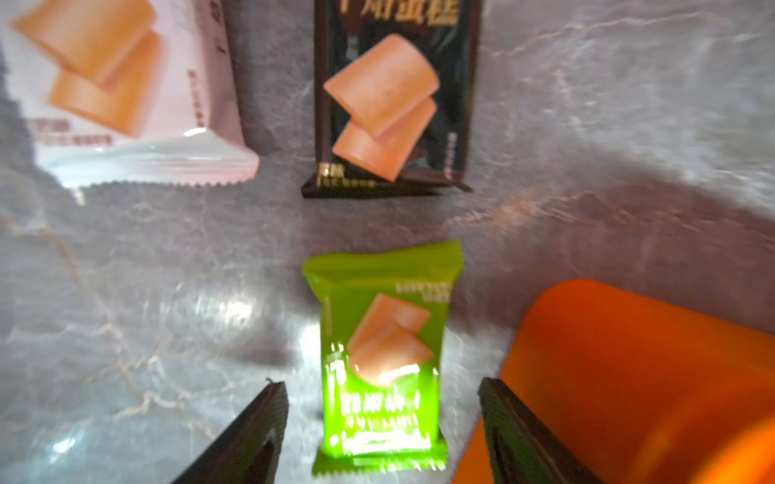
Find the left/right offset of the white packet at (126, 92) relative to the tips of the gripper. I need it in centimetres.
6.3 centimetres to the left

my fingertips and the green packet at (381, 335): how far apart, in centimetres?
2.0 centimetres

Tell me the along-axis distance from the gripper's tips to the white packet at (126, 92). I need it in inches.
0.5 inches

